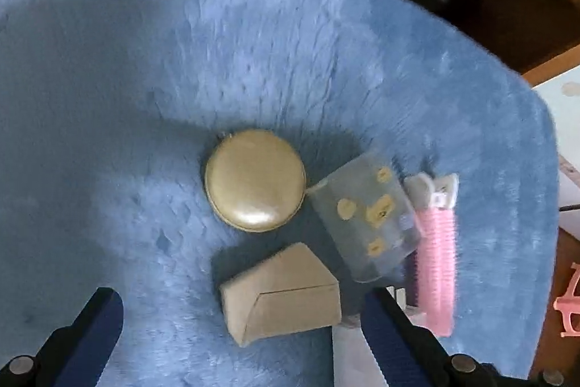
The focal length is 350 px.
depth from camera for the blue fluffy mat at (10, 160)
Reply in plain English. The camera is separated from the blue fluffy mat by 176 mm.
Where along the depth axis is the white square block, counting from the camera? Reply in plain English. The white square block sits 165 mm from the camera.
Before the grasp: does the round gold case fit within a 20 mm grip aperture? no
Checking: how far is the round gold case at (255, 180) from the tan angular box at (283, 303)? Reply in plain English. The distance from the round gold case to the tan angular box is 64 mm.
